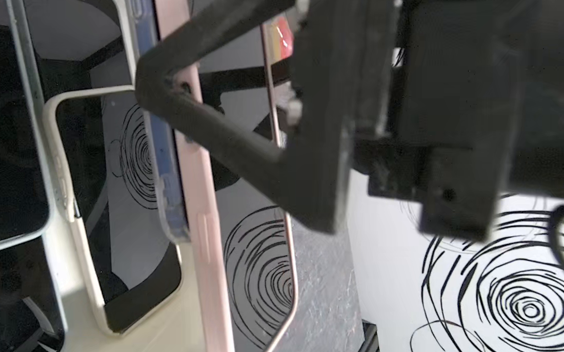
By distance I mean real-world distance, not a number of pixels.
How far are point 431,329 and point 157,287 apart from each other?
58.6cm

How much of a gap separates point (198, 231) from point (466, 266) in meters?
0.616

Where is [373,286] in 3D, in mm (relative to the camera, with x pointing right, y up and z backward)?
(164, -197, -701)

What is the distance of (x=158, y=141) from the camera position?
11.8 cm

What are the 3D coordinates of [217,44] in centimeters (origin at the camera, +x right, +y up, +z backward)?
(-1.8, 3.4, -9.4)

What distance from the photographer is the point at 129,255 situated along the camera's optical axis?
211mm

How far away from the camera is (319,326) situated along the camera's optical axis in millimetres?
509

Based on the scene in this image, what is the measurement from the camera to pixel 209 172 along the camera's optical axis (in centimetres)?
12.0

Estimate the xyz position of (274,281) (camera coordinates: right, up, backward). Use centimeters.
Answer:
(-0.5, -4.7, -16.5)

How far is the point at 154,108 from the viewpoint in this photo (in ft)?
0.343

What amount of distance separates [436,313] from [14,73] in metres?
0.700

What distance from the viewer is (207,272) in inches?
4.84

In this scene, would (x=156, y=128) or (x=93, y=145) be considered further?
(x=93, y=145)

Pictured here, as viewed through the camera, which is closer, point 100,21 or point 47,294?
point 47,294

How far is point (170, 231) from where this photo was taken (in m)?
0.123

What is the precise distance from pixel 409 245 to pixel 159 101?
2.067ft

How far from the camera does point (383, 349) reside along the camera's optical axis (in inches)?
28.05

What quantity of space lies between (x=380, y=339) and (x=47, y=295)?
0.669m

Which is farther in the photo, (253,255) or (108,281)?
(108,281)

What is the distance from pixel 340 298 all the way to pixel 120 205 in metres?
0.460

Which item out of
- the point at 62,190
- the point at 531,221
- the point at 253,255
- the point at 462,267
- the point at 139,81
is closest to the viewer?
the point at 139,81

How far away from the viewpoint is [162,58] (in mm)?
99

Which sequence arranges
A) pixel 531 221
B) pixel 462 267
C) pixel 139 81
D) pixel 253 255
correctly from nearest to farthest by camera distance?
pixel 139 81 → pixel 253 255 → pixel 531 221 → pixel 462 267
